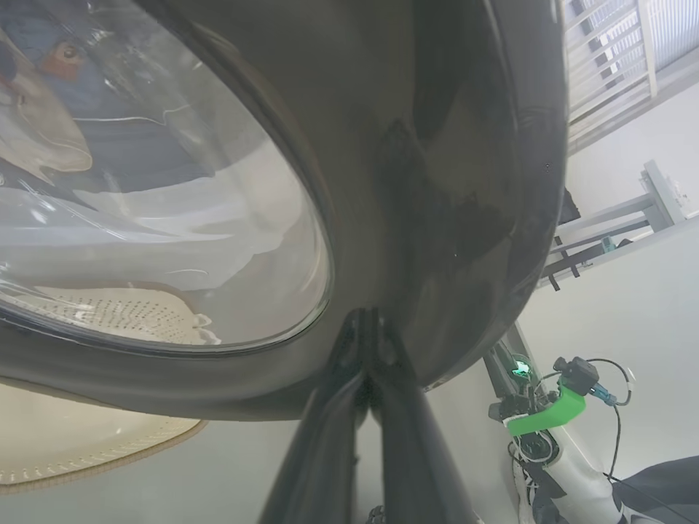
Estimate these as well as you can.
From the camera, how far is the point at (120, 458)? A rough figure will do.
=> Approximately 53cm
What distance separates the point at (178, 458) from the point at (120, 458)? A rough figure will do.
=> Approximately 8cm
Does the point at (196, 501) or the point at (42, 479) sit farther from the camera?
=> The point at (196, 501)
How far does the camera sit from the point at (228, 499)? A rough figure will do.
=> Approximately 58cm
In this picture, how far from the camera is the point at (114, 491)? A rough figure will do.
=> Approximately 50cm
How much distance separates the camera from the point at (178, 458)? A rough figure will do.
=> Approximately 57cm
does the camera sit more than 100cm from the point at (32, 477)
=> No
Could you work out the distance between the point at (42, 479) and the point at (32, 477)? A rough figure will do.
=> Approximately 1cm
